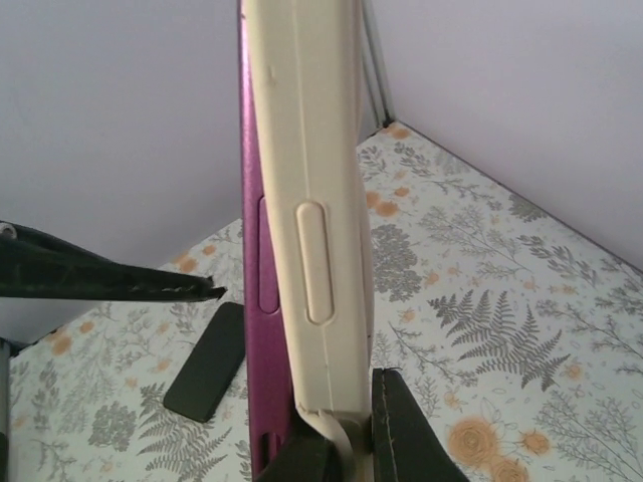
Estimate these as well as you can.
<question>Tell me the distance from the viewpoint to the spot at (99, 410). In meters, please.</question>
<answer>0.545</answer>
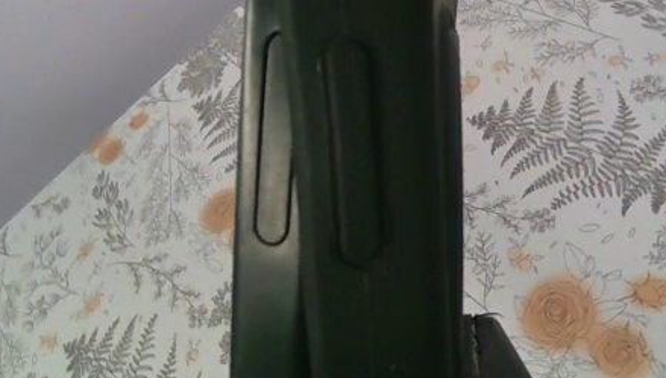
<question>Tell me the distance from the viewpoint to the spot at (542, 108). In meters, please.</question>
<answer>0.451</answer>
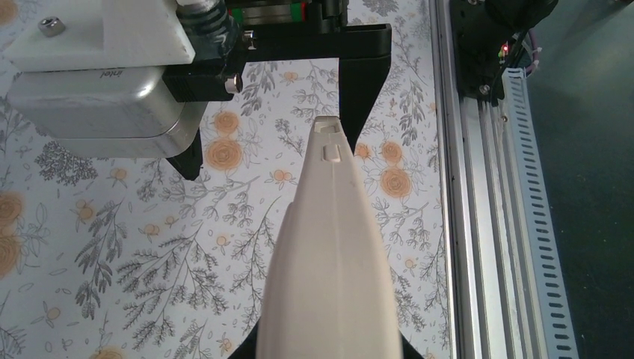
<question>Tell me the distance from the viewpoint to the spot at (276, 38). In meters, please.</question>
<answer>0.125</answer>
